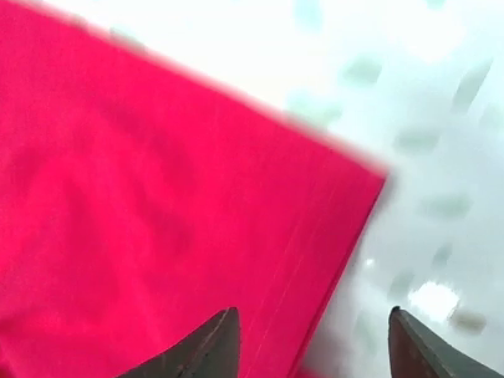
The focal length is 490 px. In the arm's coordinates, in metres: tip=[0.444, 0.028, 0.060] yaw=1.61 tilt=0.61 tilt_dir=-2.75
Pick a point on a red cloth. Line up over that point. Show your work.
Red cloth: pixel (101, 202)
Going straight down, the gripper lands at: (342, 271)
Gap right in the picture ≈ -0.105 m
Gap up in the picture ≈ 0.023 m
Picture right, in the arm's axes = (cos(yaw), sin(yaw)) = (cos(1.61), sin(1.61)) = (-0.039, 0.999)
Picture up, in the arm's axes = (-sin(yaw), cos(yaw)) = (-0.999, -0.039)
Move = gap right * picture right + gap up * picture up = -0.105 * (-0.039, 0.999) + 0.023 * (-0.999, -0.039) = (-0.019, -0.106) m
Target = tip + move = (0.444, 0.028) + (-0.019, -0.106) = (0.425, -0.078) m
Length of the move = sqrt((-0.019)^2 + (-0.106)^2) = 0.108 m
Lined up before moving (within 0.02 m)? 0.108 >= 0.02, so no
